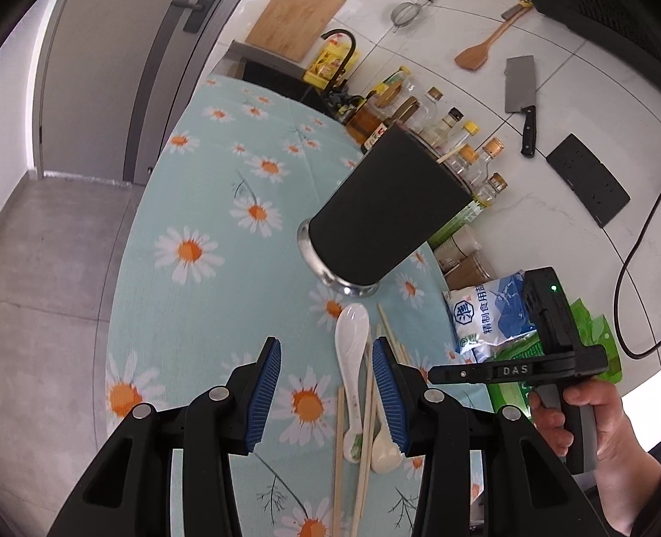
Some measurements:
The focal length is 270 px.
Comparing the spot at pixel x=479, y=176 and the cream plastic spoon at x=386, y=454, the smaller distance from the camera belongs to the cream plastic spoon at x=386, y=454.
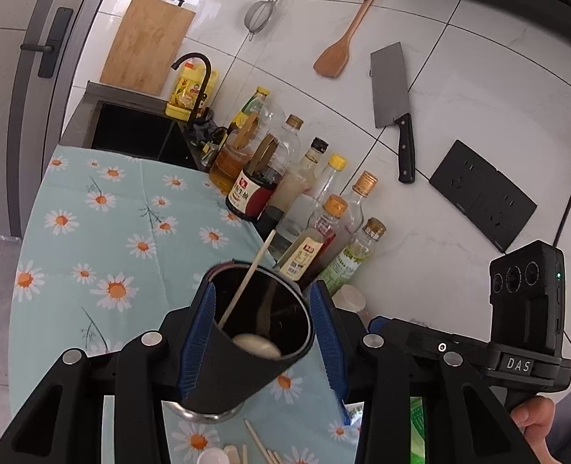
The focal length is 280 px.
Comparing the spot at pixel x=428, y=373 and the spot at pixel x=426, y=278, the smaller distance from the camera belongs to the spot at pixel x=428, y=373.
